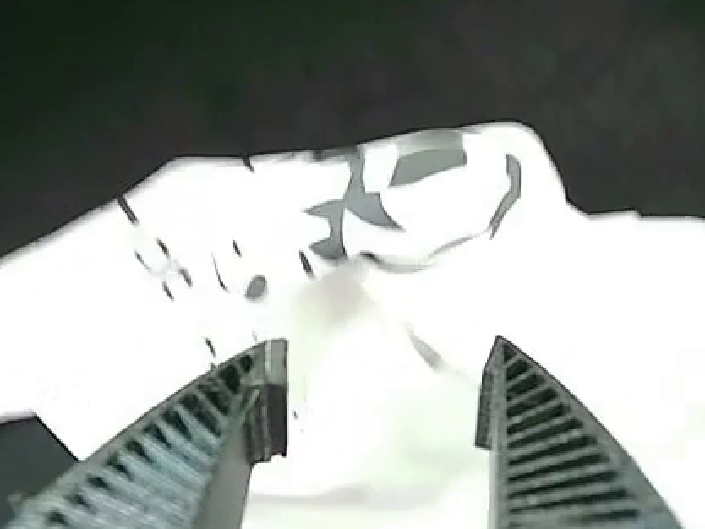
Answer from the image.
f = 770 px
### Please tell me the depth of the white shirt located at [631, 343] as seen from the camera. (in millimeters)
Close to 262 mm.

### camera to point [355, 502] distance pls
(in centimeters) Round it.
27 cm from the camera.

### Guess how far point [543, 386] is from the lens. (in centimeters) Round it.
It's 12 cm away.

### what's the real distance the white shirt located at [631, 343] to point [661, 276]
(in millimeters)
Estimated: 26 mm.

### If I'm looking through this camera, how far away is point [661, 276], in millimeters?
I'd say 266 mm.

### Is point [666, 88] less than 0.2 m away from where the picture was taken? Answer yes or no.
No.

